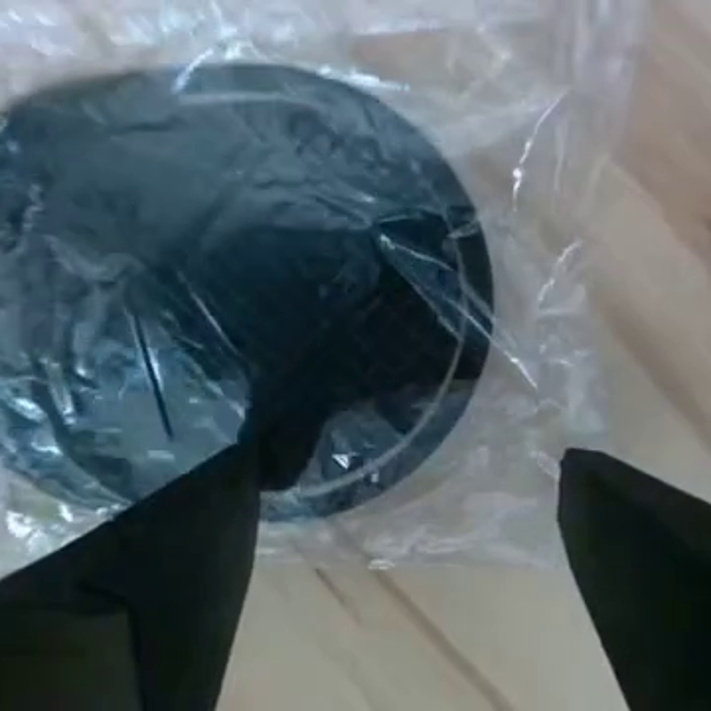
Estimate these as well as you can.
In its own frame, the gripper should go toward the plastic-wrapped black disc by 3.5 cm to the left and 3.0 cm up.
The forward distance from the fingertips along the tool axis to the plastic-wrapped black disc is 1.1 cm.
